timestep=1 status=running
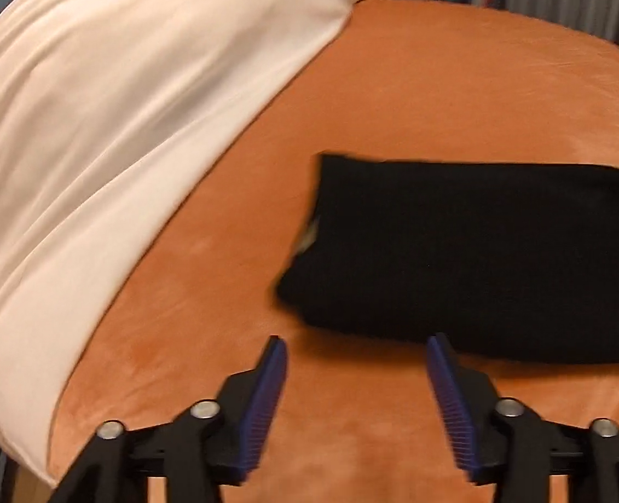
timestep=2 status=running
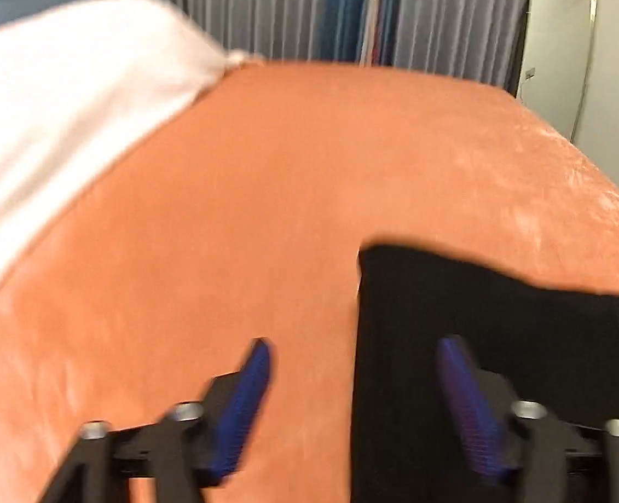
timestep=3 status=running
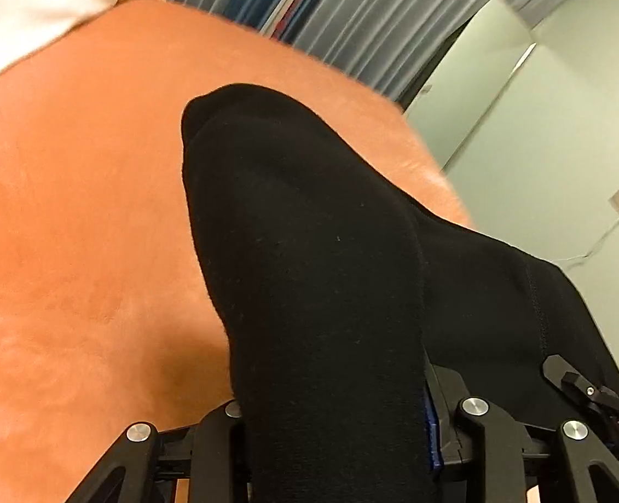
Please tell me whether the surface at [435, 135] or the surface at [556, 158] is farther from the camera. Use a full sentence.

Between the surface at [556, 158] and the surface at [435, 135], the one that lies farther from the camera is the surface at [435, 135].

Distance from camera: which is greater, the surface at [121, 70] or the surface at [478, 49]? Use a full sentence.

Of the surface at [121, 70] and the surface at [478, 49], the camera is farther from the surface at [478, 49].

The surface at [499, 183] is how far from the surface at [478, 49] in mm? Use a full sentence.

distance from the surface at [478, 49] to the surface at [499, 183] is roughly 1323 mm

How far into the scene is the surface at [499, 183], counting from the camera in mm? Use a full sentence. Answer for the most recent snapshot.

Relative to the camera, the surface at [499, 183] sits at a depth of 1682 mm.

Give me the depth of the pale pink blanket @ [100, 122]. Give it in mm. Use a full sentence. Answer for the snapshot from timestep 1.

Looking through the camera, the pale pink blanket @ [100, 122] is about 373 mm away.

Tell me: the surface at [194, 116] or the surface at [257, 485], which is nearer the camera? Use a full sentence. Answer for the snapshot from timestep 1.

For the surface at [194, 116] versus the surface at [257, 485], closer to the camera is the surface at [257, 485].

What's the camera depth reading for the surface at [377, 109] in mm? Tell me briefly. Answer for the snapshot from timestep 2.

The depth at the surface at [377, 109] is 790 mm.

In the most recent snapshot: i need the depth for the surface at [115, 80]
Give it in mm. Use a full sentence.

The distance from the camera to the surface at [115, 80] is 471 mm.

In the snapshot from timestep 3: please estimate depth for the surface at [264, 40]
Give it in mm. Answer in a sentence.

The distance from the camera to the surface at [264, 40] comes out to 1102 mm.

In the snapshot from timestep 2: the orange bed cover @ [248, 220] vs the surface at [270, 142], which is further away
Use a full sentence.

Between the orange bed cover @ [248, 220] and the surface at [270, 142], the more distant from the lens is the surface at [270, 142].

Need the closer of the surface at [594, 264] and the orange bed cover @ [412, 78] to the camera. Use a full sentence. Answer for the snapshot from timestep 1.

Out of the surface at [594, 264] and the orange bed cover @ [412, 78], closest to the camera is the surface at [594, 264].

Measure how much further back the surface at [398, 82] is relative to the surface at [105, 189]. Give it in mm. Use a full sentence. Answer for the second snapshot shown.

The depth offset of the surface at [398, 82] relative to the surface at [105, 189] is 616 mm.

